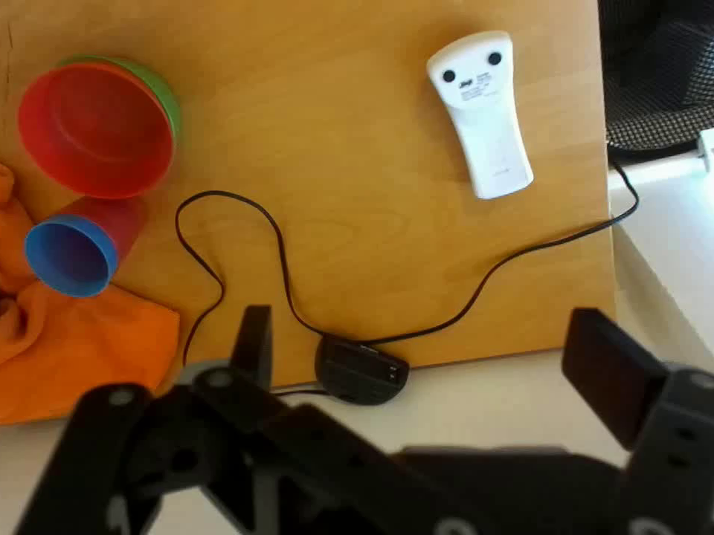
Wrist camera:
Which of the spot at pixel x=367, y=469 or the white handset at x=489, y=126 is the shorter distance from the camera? The spot at pixel x=367, y=469, it seems.
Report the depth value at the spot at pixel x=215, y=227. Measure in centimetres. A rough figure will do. About 54 cm from the camera.
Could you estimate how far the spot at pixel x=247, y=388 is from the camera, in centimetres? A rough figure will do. The spot at pixel x=247, y=388 sits about 11 cm away.
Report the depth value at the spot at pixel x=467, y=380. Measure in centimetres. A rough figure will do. The spot at pixel x=467, y=380 sits about 59 cm away.
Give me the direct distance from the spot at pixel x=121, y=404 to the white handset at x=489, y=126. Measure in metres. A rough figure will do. They're about 0.39 m apart.
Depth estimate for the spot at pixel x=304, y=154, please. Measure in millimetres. 494 mm.
